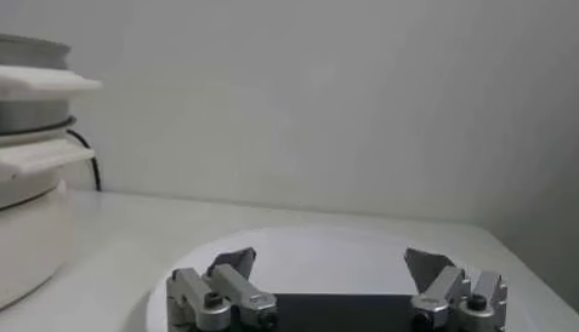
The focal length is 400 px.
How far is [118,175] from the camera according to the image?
669mm

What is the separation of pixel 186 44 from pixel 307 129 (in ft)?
0.741

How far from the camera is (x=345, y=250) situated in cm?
46.2

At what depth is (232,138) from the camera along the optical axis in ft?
2.082

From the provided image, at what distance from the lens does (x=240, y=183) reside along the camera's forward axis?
64.9 centimetres

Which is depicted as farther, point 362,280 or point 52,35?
point 52,35

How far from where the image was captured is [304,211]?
64.1 centimetres

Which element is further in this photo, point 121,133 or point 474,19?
point 121,133

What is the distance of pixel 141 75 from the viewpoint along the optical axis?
2.068 ft

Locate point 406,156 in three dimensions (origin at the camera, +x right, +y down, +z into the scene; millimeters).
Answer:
(183, -14, 613)

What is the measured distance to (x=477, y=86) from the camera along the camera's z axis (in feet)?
1.899

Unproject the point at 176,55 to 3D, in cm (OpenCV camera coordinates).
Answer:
(-17.3, -17.0, 61.8)

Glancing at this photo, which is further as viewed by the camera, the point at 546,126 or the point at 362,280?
the point at 546,126

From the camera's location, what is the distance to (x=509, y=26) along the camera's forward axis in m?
0.555

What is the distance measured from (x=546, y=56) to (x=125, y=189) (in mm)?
689

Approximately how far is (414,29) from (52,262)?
0.532 meters

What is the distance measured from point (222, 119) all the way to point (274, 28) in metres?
0.160
